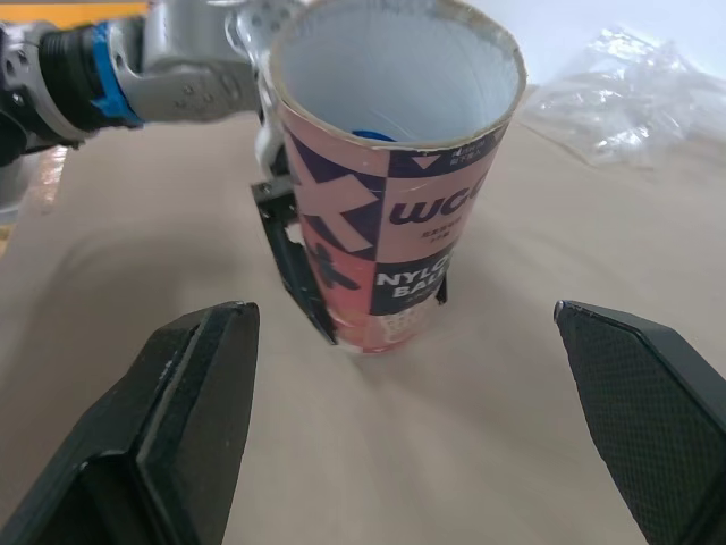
For the point at x=695, y=359 and the point at x=22, y=131, which is farther from the camera?
point at x=22, y=131
Answer this for the image: the point at x=582, y=176 closer to the camera than the point at x=387, y=158?
no
Estimate the camera's range to the point at x=669, y=361. (Unit: mm)
68
